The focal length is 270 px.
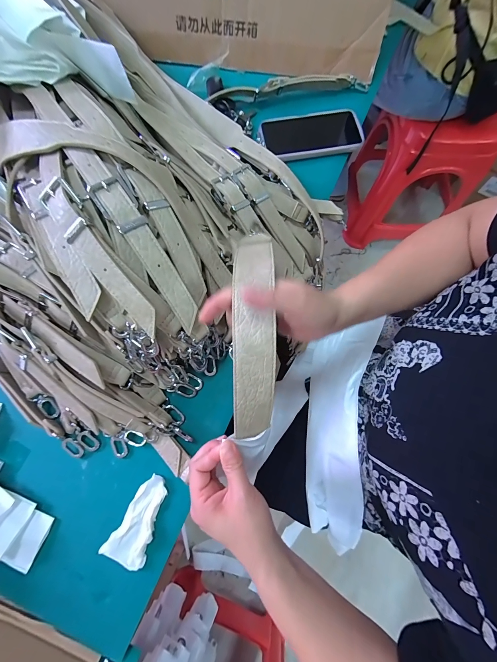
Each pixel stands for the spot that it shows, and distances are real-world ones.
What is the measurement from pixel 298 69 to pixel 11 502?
826 mm

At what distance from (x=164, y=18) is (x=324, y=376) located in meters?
0.709

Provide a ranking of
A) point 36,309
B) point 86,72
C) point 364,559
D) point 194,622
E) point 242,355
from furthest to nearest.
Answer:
1. point 364,559
2. point 194,622
3. point 86,72
4. point 36,309
5. point 242,355

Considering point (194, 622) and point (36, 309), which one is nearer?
point (36, 309)

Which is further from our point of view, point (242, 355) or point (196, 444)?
point (196, 444)

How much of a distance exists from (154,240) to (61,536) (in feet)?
1.190

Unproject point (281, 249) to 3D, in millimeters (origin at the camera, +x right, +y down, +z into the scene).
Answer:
(47, -114, 377)

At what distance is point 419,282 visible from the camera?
29.7cm

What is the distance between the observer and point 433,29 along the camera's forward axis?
561mm

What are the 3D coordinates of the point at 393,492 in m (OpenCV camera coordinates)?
(0.123, 0.137, 0.225)

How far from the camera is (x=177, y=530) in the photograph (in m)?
0.327

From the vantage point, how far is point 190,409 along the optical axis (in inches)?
14.05

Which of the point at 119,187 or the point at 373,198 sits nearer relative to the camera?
the point at 119,187

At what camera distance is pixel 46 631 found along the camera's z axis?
0.298 metres

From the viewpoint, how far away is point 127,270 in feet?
0.814

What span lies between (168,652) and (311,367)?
470 millimetres

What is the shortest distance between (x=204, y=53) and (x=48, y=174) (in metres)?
0.478

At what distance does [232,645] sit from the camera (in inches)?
36.01

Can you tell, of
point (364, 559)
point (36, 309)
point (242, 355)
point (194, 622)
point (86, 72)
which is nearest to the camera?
point (242, 355)

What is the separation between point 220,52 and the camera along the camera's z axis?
1.692ft

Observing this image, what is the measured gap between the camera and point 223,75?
513mm

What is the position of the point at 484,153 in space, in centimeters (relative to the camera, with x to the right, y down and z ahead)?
(70.7, -53.1, 79.4)

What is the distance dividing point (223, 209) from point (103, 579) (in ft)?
1.544
